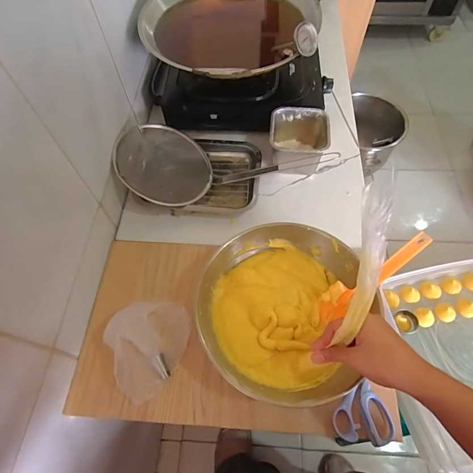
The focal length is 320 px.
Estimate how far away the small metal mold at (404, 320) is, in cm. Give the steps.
Edges: (395, 321), (418, 321)
Real size ≈ 5.0 cm
Apparent size = 418 - 395 = 23 px
Depth = focal length * real size / apparent size = 320 * 5.0 / 23 = 69.6 cm
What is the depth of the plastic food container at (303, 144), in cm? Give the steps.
Edges: (299, 107), (299, 173)
Real size ≈ 14.0 cm
Apparent size = 173 - 107 = 66 px
Depth = focal length * real size / apparent size = 320 * 14.0 / 66 = 67.9 cm
